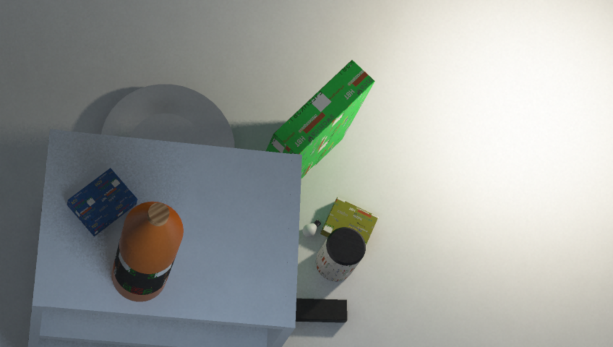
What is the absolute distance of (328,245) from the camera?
294.6 cm

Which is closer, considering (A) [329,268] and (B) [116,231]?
(B) [116,231]

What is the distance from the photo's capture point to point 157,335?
8.981 ft

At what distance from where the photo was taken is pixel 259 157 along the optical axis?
2.685 meters

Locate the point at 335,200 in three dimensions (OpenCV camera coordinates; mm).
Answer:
(55, 51, 3069)

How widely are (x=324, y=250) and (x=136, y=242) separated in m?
0.685

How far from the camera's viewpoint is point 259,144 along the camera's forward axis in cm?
310.8

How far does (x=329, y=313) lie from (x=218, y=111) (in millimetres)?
443

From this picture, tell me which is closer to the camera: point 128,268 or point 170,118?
point 128,268

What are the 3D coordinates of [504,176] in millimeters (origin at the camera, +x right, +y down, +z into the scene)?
(388, 6, 3181)

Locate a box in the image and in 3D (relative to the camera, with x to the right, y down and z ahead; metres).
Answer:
[102, 202], at (-0.325, 0.045, 2.579)

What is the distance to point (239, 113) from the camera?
10.245 feet

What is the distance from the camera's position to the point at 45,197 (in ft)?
8.508

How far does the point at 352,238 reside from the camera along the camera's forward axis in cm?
295.9

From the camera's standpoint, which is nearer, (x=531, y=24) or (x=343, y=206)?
(x=343, y=206)

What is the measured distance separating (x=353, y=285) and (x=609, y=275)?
511mm

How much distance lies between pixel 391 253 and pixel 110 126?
582 millimetres

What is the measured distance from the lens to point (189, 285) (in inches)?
101.88
